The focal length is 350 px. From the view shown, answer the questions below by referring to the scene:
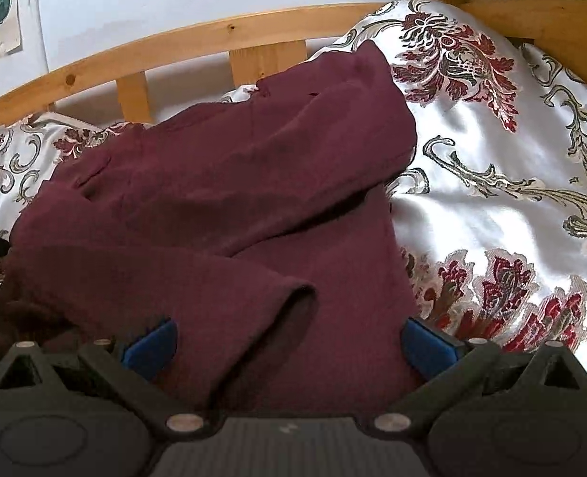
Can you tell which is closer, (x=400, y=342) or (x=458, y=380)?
(x=458, y=380)

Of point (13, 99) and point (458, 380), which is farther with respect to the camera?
point (13, 99)

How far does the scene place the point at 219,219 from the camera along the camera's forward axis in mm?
258

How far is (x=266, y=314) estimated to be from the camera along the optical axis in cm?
16.0

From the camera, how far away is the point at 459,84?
0.27m

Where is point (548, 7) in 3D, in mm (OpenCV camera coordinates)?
(291, -261, 255)

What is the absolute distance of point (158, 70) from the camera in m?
0.50

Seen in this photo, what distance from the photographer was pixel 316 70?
348 millimetres

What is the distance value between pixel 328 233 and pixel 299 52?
1.287ft

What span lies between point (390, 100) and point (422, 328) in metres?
0.20

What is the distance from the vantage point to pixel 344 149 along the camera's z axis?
0.841ft

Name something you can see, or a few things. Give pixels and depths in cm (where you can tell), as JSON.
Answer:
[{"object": "curved wooden rail", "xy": [200, 39], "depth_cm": 46.5}, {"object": "cuff", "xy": [286, 300]}, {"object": "maroon garment", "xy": [215, 191], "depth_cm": 27.7}]

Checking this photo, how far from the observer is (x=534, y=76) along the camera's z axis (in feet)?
0.96

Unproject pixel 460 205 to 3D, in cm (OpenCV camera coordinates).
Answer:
(10.0, -1.9, 19.4)

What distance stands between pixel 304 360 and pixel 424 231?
0.331ft

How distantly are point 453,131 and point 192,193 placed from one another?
216 mm

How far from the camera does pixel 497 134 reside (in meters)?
0.24

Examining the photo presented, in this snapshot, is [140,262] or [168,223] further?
[168,223]
